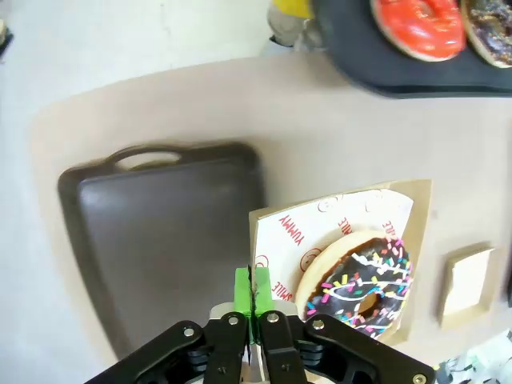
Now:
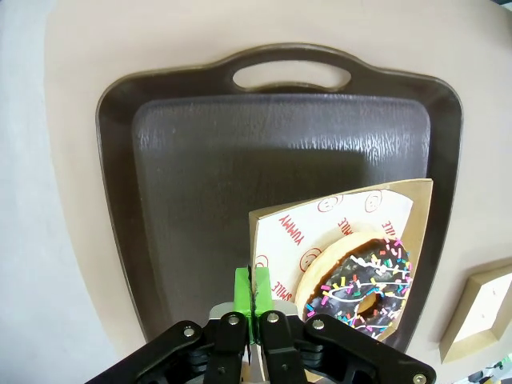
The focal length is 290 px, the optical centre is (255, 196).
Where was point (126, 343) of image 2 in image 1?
[89, 334]
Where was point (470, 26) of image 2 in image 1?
[283, 84]
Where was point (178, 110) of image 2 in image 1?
[95, 186]
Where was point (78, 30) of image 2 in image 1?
[41, 139]
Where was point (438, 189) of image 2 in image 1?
hidden
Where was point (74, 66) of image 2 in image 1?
[42, 161]
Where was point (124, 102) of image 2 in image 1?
[68, 183]
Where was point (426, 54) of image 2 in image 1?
[239, 122]
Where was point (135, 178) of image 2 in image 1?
[79, 224]
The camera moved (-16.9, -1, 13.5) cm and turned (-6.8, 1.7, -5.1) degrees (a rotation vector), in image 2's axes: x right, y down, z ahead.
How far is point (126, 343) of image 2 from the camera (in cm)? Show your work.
Same point in image 1: (89, 334)
Lens distortion: too large to triangulate
Estimated depth ≈ 29.2 cm
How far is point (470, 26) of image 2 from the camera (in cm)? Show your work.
Same point in image 1: (283, 84)
Lens distortion: too large to triangulate
Estimated depth ≈ 18.9 cm
